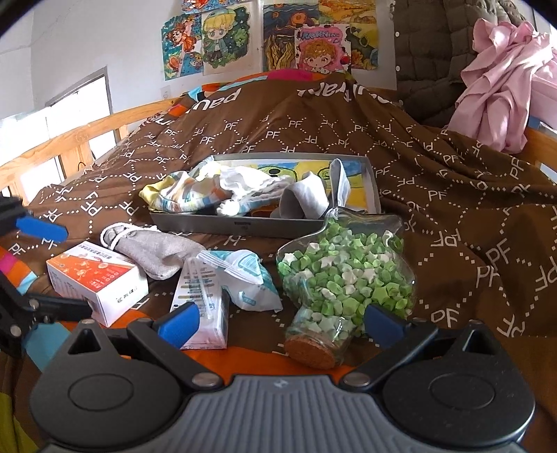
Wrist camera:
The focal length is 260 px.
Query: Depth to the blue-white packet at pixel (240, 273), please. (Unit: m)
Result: Approximately 0.225 m.
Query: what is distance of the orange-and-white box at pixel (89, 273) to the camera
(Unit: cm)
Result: Somewhere near 22.5 cm.
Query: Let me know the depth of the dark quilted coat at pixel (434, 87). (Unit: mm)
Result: Close to 555 mm.
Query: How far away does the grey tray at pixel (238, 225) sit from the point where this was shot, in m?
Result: Around 0.351 m.
